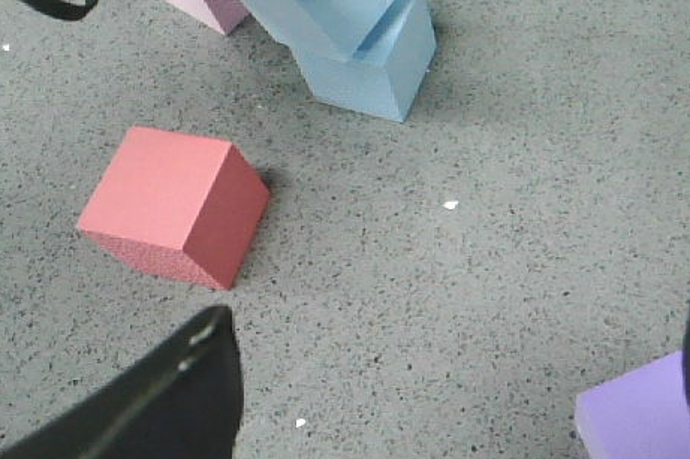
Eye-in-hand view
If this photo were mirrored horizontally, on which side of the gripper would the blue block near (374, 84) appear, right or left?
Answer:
Right.
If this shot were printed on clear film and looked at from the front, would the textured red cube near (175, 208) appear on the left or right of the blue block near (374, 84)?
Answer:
Left.
